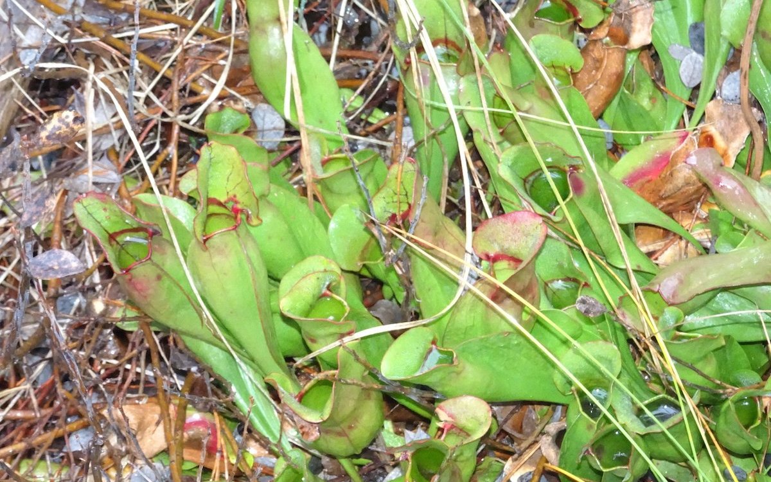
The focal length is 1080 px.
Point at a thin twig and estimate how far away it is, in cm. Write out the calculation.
Pixel: (363, 190)
Edges: (338, 121), (385, 250)
Apparent span = sqrt((385 - 338)^2 + (250 - 121)^2) = 137 px
True span ≈ 6.9 cm
Distance from the camera = focal length * true span / apparent span = 1080 * 6.9 / 137 = 54.4 cm
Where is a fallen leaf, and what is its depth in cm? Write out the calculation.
Pixel: (674, 181)
Edges: (660, 209), (695, 134)
Apparent span = sqrt((695 - 660)^2 + (209 - 134)^2) = 83 px
True span ≈ 4.4 cm
Distance from the camera = focal length * true span / apparent span = 1080 * 4.4 / 83 = 57.3 cm
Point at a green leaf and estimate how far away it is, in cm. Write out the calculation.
Pixel: (473, 367)
Edges: (386, 355), (568, 396)
Apparent span = sqrt((568 - 386)^2 + (396 - 355)^2) = 187 px
True span ≈ 9.1 cm
Distance from the camera = focal length * true span / apparent span = 1080 * 9.1 / 187 = 52.6 cm
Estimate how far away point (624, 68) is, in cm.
59.5
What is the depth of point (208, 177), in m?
0.530
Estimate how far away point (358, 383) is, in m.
0.512
